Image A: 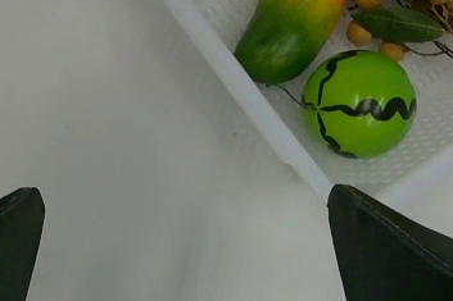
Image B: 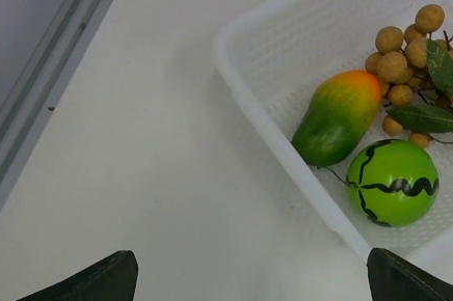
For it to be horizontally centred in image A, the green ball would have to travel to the left.
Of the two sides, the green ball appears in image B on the right.
